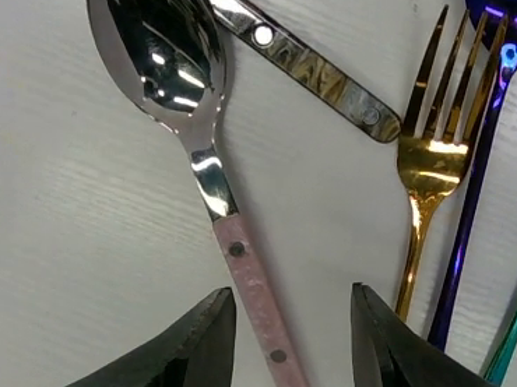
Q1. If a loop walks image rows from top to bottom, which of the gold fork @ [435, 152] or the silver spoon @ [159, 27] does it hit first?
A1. The silver spoon

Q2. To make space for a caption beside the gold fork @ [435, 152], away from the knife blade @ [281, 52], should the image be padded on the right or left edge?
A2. Right

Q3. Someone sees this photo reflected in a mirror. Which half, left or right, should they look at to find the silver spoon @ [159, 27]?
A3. Right

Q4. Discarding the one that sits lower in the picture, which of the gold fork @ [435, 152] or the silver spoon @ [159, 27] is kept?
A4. The silver spoon

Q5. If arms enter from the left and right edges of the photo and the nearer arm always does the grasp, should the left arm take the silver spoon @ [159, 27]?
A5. Yes

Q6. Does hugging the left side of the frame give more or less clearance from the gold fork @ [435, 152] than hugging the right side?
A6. More

